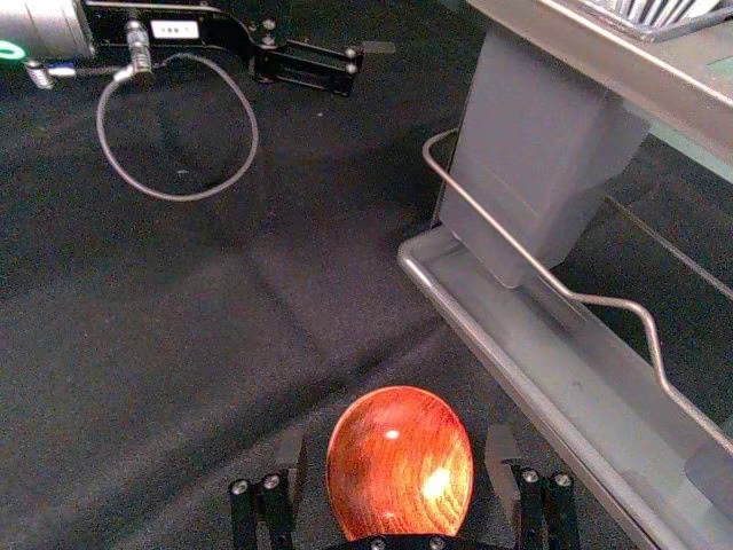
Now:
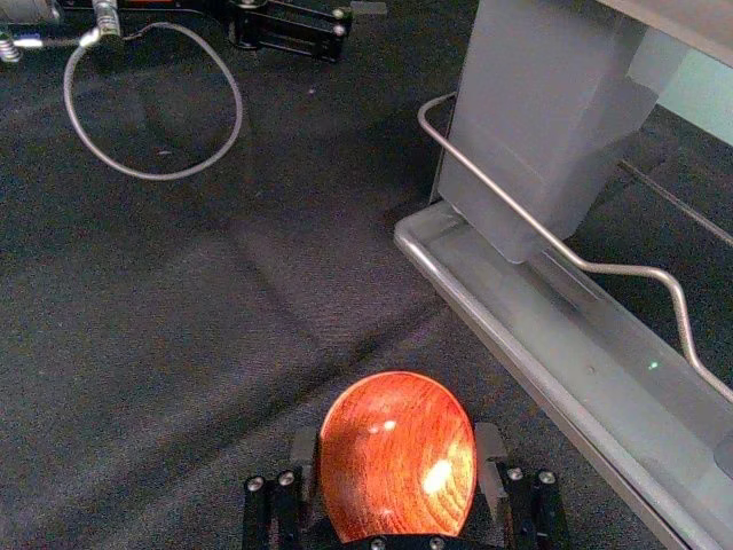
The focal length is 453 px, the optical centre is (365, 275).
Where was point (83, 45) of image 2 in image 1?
[117, 79]
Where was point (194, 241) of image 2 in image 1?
[209, 257]
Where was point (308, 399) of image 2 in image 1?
[315, 410]
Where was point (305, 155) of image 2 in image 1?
[314, 177]
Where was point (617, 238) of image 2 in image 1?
[606, 263]
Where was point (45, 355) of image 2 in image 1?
[71, 363]
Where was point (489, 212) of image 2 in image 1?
[486, 240]
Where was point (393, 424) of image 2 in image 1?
[396, 434]
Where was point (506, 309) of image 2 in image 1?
[501, 329]
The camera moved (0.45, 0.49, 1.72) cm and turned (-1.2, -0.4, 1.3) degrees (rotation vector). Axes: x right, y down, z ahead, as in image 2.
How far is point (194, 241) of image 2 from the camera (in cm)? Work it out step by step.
Match in image 1: (209, 257)
Lens distortion: small
Corrected for the turn = (209, 257) rotated by (1.2, 0.4, -1.3) degrees = (212, 251)
Shift in x = 212 − 194 = 18 px
Pixels from centre = 212 − 365 = -153 px
Depth = (focal length × move right − pixels from centre × move ahead) ÷ shift = (453 × 0.45 − (-153) × 1.72) ÷ 18 = (203.85 − (-263.16)) ÷ 18 = 467.01 ÷ 18 = 25.9 cm
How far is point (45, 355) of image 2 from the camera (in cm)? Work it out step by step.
Match in image 1: (71, 363)
Lens distortion: small
Corrected for the turn = (71, 363) rotated by (1.2, 0.4, -1.3) degrees = (79, 359)
Shift in x = 79 − 45 = 34 px
Pixels from centre = 79 − 365 = -286 px
Depth = (focal length × move right − pixels from centre × move ahead) ÷ shift = (453 × 0.45 − (-286) × 1.72) ÷ 34 = (203.85 − (-491.92)) ÷ 34 = 695.77 ÷ 34 = 20.5 cm
